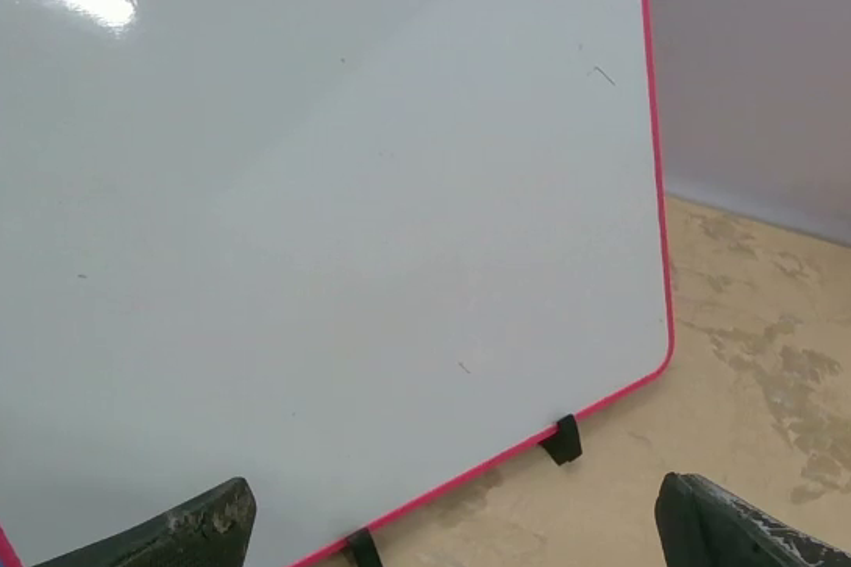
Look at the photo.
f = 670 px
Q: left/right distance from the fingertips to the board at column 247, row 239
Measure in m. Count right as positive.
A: -0.109
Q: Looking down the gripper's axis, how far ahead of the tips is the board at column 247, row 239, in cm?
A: 17.2
